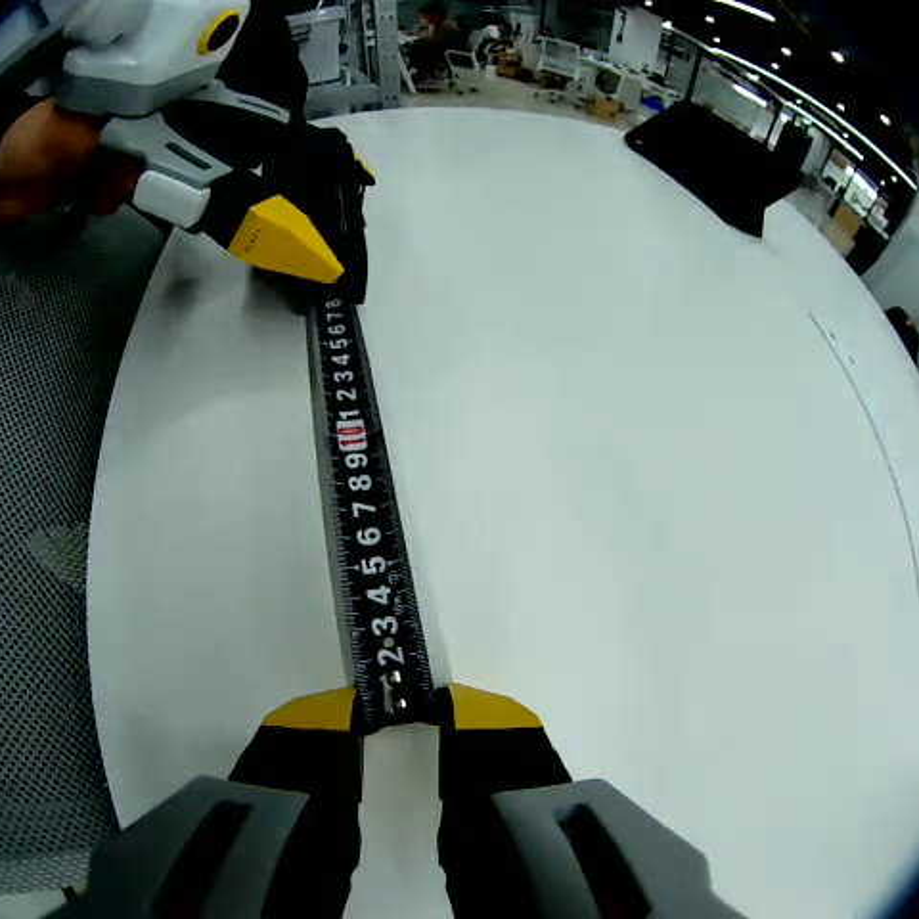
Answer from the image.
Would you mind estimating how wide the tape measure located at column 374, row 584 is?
1.0 inches
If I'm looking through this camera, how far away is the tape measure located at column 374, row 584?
4.8 inches
